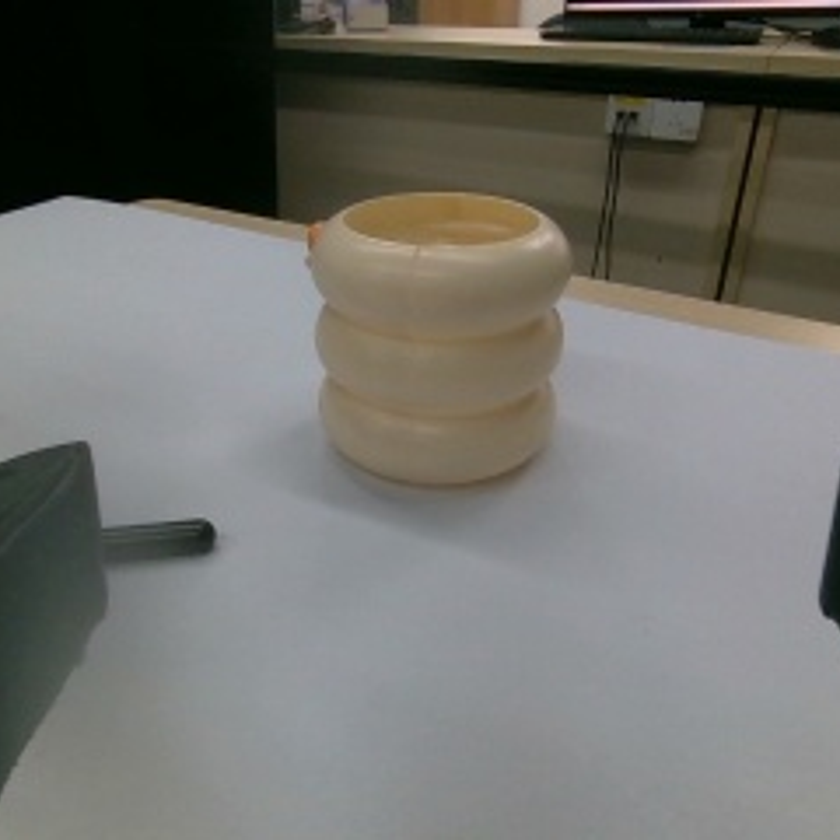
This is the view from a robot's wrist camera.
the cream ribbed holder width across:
10 cm
